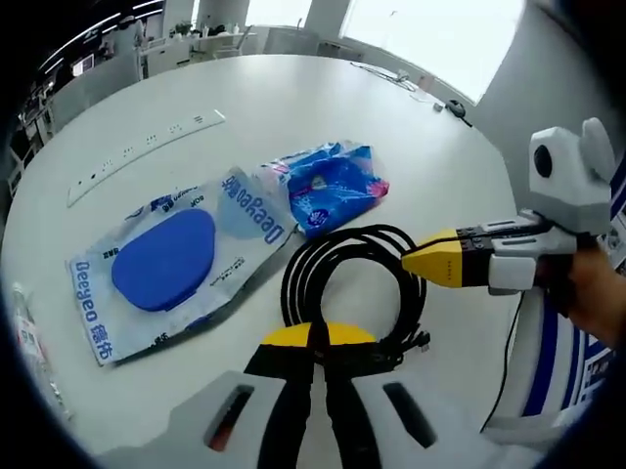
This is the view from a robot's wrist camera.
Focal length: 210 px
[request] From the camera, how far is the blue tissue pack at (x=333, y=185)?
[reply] 21.9 centimetres.
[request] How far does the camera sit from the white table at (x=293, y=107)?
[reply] 33.5 centimetres.
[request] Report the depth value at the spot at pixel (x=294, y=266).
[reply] 15.9 centimetres.
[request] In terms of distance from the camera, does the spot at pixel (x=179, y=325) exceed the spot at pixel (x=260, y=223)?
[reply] No.
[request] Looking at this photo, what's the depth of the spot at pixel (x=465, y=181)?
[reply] 36.8 centimetres.
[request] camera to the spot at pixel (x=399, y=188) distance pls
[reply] 27.0 centimetres.
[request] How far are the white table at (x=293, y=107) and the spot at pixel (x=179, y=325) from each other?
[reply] 37.9 centimetres.
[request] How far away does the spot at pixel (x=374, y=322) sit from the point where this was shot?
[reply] 15.7 centimetres.
